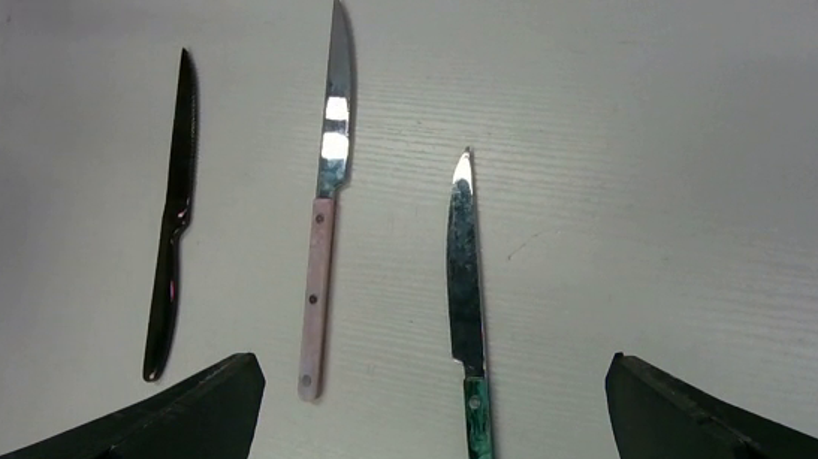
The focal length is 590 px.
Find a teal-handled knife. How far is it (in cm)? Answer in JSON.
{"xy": [462, 271], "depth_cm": 30.6}
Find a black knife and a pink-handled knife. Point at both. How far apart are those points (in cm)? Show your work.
Black knife: pixel (177, 211), depth ~ 37.5 cm
Pink-handled knife: pixel (340, 78), depth ~ 33.9 cm
Difference in the image plane ~ 13.1 cm
Depth difference = 37.5 - 33.9 = 3.6 cm
Distance = sqrt(difference in the image plane**2 + depth difference**2) = sqrt(13.1**2 + 3.6**2) = 13.6 cm
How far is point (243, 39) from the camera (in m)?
0.368
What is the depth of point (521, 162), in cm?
30.1
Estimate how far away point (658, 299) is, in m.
0.275
